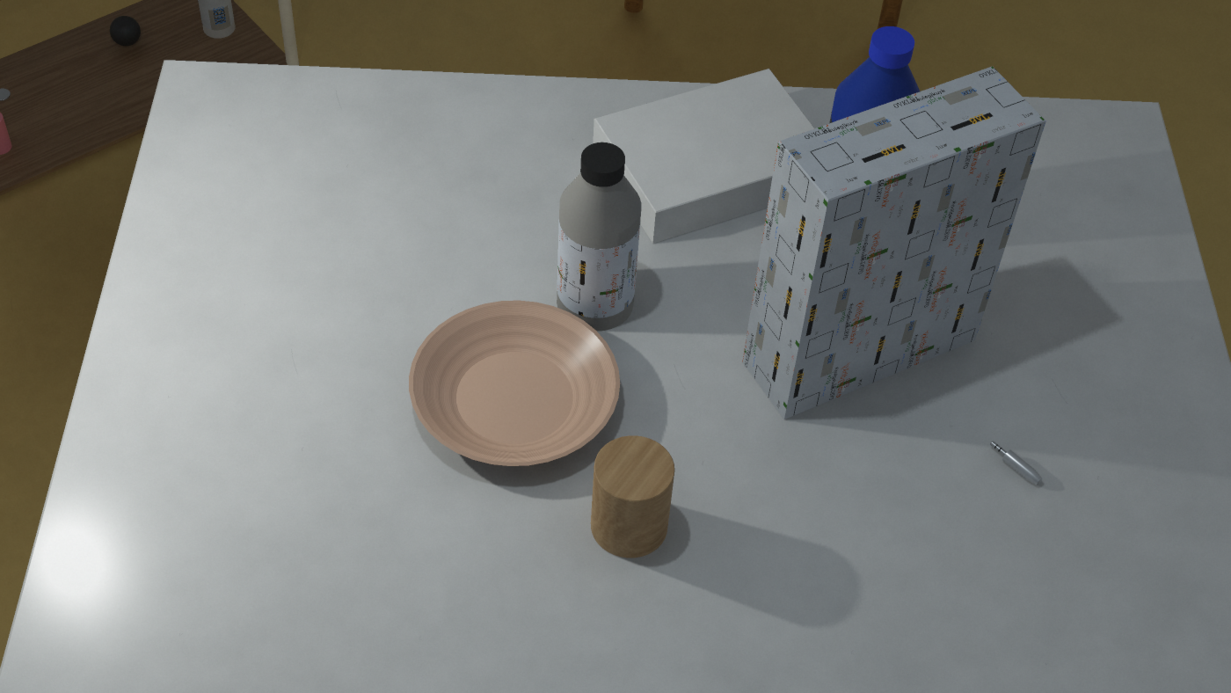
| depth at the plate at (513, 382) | 122 centimeters |
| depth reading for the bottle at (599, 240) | 118 centimeters |
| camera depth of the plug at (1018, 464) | 119 centimeters |
